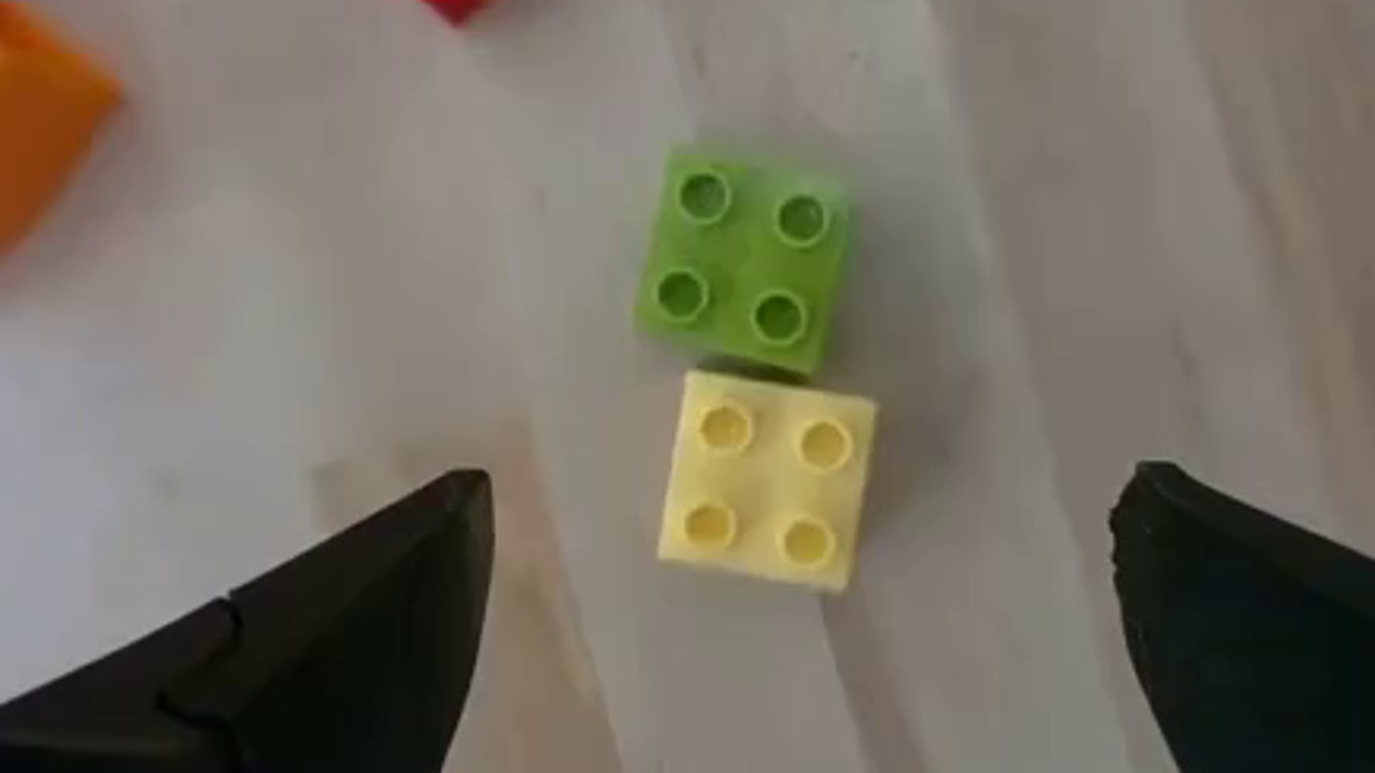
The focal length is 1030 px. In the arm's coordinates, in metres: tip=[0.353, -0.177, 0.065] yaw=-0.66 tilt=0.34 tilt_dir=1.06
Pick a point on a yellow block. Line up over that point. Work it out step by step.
Yellow block: pixel (771, 462)
Where the gripper would land: (787, 441)
Offset right in the image: about -0.003 m
Offset up in the image: about -0.003 m
Image right, in the arm's axes = (cos(yaw), sin(yaw)) = (cos(-0.66), sin(-0.66)) = (0.790, -0.613)
Image up, in the arm's axes = (-sin(yaw), cos(yaw)) = (0.613, 0.790)
Move = offset right * image right + offset up * image up = -0.003 * (0.790, -0.613) + (-0.003) * (0.613, 0.790) = (-0.004, -0.001) m
Goal = tip + move = (0.353, -0.177) + (-0.004, -0.001) = (0.349, -0.178) m
Length of the move = sqrt((-0.004)^2 + (-0.001)^2) = 0.004 m
Lined up to begin with (within 0.02 m)? 0.004 < 0.02, so yes
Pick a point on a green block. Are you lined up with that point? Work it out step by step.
Green block: pixel (748, 241)
Where the gripper would land: (787, 441)
Offset right in the image: about -0.007 m
Offset up in the image: about 0.033 m
Image right, in the arm's axes = (cos(yaw), sin(yaw)) = (cos(-0.66), sin(-0.66)) = (0.790, -0.613)
Image up, in the arm's axes = (-sin(yaw), cos(yaw)) = (0.613, 0.790)
Move = offset right * image right + offset up * image up = -0.007 * (0.790, -0.613) + 0.033 * (0.613, 0.790) = (0.015, 0.030) m
Goal = tip + move = (0.353, -0.177) + (0.015, 0.030) = (0.368, -0.147) m
Length of the move = sqrt(0.015^2 + 0.030^2) = 0.034 m
Lined up (within 0.02 m)? 0.034 >= 0.02, so no
